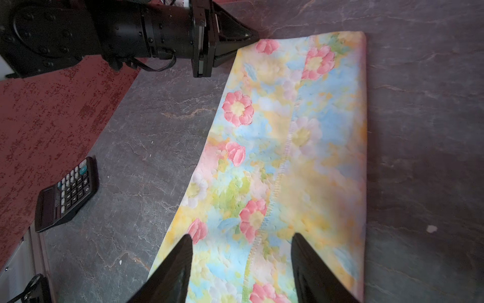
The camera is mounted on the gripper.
Measure the gap from the fingertips to the cloth at (x=278, y=181). No need to be exact.
Answer: 107 mm.
